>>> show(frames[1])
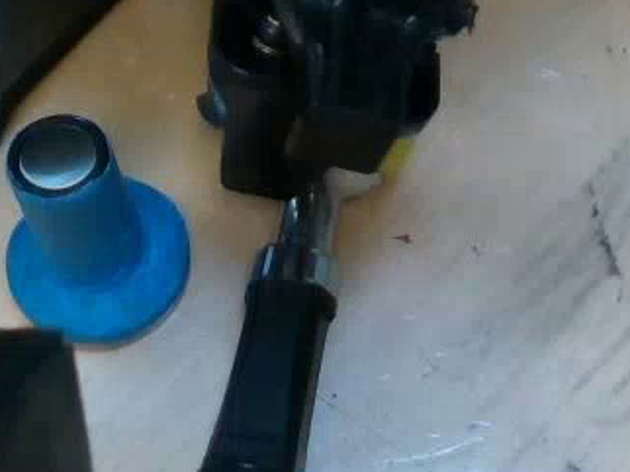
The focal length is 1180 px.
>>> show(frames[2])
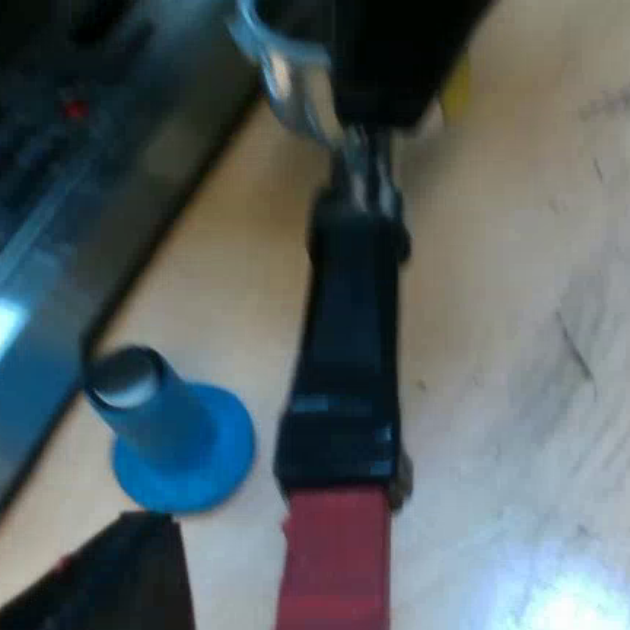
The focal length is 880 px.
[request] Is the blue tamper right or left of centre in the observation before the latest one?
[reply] left
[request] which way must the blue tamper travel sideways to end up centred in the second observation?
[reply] right
